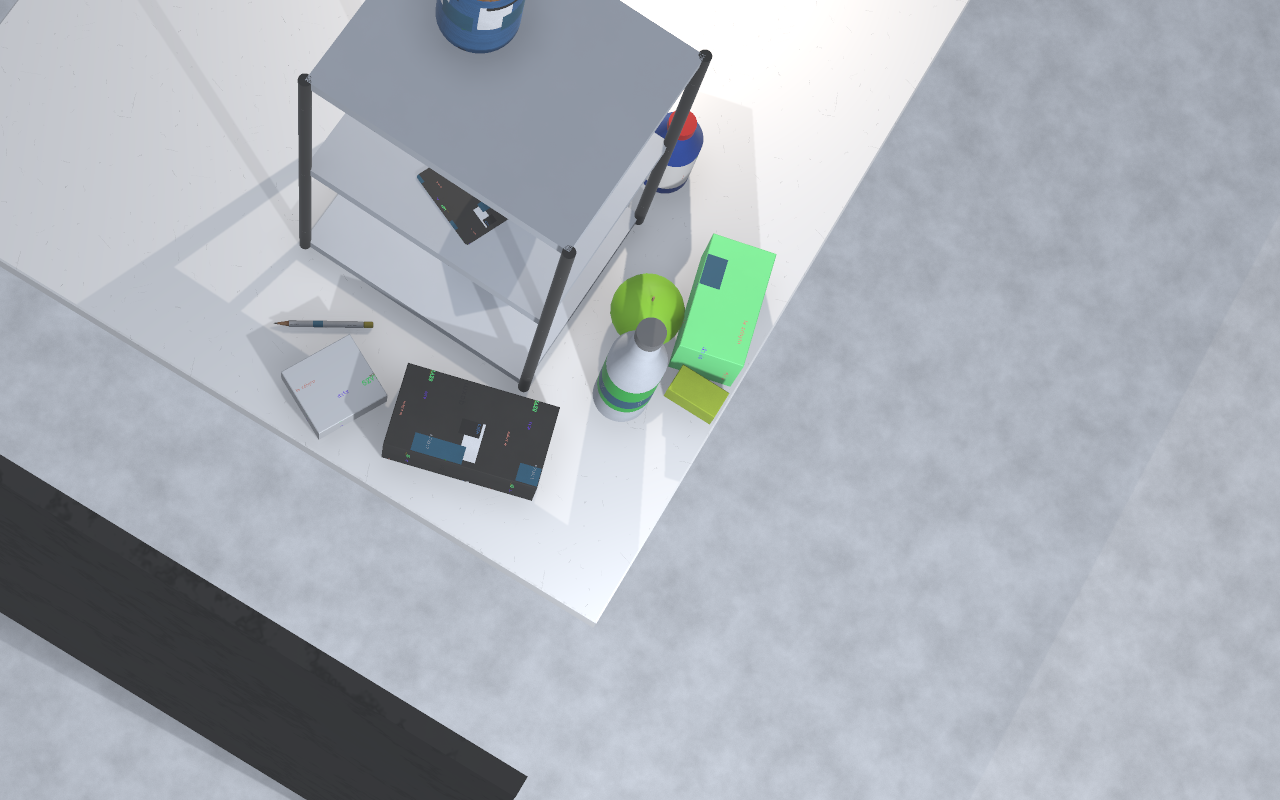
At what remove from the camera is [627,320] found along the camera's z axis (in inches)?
94.74

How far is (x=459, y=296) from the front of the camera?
7.989ft

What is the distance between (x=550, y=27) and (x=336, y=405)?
20.27 inches

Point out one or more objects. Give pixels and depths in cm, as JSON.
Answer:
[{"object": "bottle", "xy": [632, 371], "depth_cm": 228.7}]

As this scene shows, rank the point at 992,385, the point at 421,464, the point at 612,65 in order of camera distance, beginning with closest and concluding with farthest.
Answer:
1. the point at 612,65
2. the point at 421,464
3. the point at 992,385

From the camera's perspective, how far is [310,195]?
2291 mm

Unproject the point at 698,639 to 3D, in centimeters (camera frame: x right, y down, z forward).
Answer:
(8.1, 33.0, 316.7)

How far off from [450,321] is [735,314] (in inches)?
11.84

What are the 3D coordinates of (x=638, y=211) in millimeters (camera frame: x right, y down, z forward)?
(-2, -202, 2464)

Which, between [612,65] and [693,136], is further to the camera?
[693,136]

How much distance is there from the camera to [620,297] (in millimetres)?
2413

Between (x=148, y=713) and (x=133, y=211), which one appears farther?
(x=148, y=713)

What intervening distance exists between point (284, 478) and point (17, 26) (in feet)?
2.857

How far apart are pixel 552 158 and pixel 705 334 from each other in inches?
16.32

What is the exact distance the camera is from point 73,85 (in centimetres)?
245.2

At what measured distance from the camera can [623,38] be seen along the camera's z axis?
207.2 centimetres

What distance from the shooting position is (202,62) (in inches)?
97.61

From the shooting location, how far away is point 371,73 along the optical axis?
203.0 centimetres
